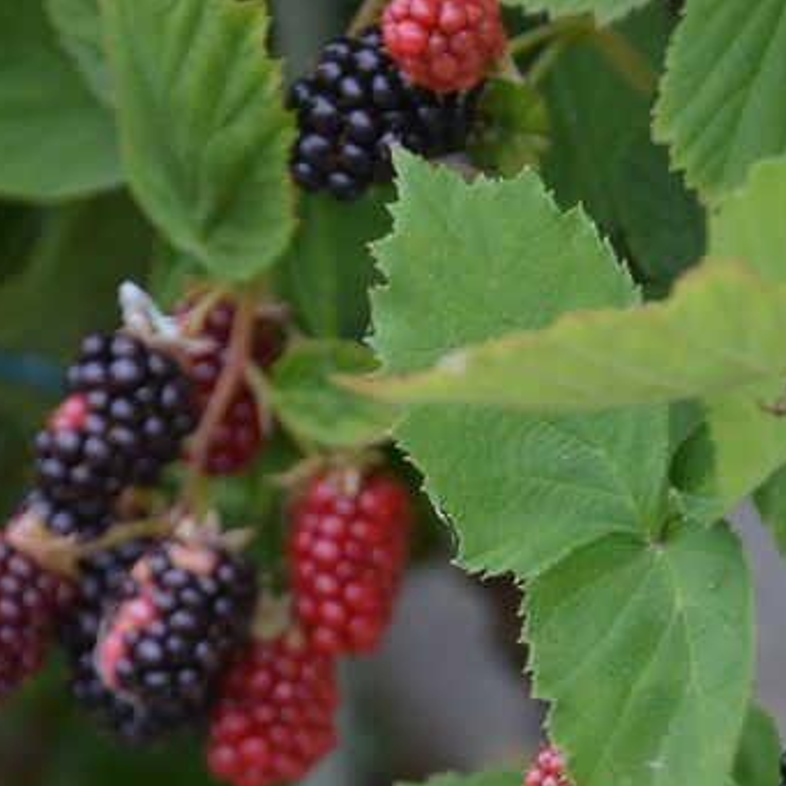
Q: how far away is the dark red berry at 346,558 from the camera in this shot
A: 0.39 metres
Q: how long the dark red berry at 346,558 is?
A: 0.02 metres
